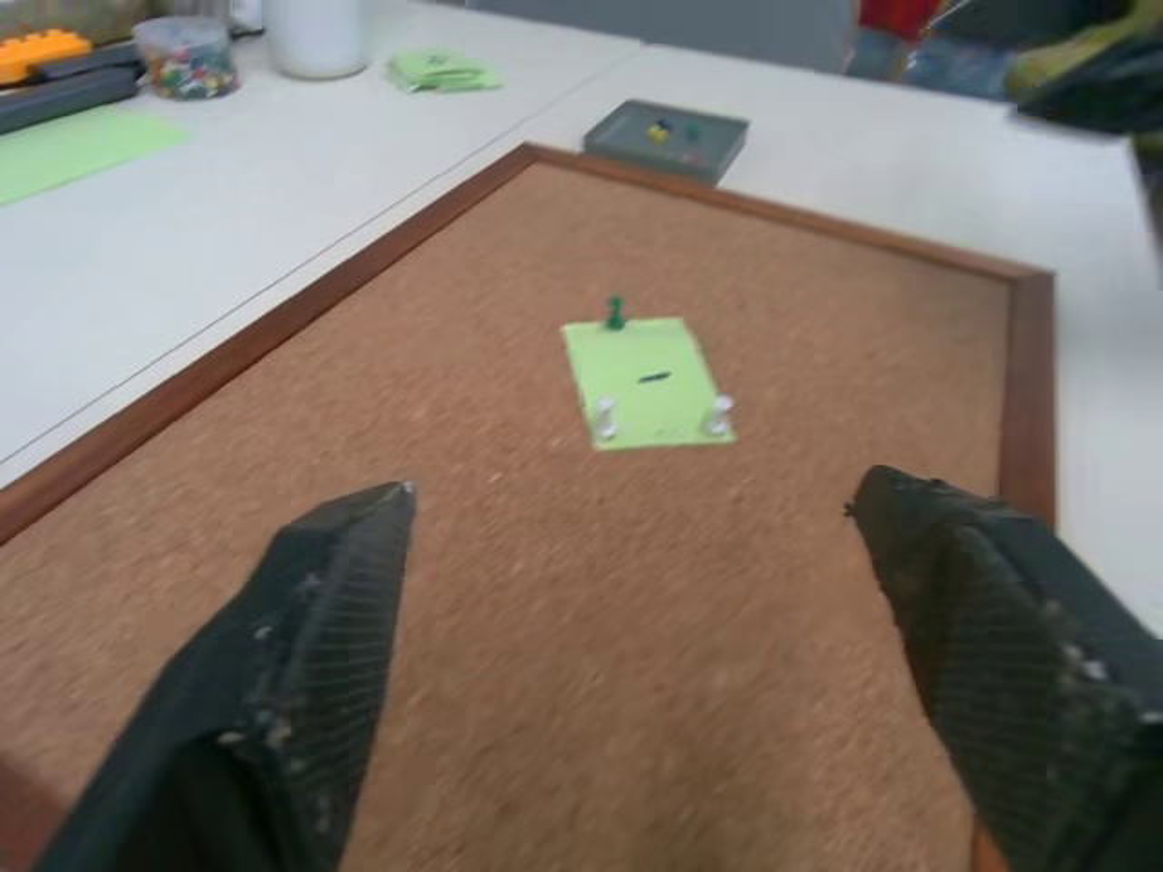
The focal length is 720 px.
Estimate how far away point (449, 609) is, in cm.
19.6
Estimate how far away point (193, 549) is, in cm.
20.6
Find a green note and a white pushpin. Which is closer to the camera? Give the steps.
Green note: at (647, 364), depth ≈ 27.9 cm
White pushpin: at (604, 422), depth ≈ 25.1 cm
Depths: 25.1 < 27.9
Closer to the camera: white pushpin
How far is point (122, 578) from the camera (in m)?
0.197
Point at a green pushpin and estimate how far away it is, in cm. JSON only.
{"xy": [615, 322], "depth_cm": 29.4}
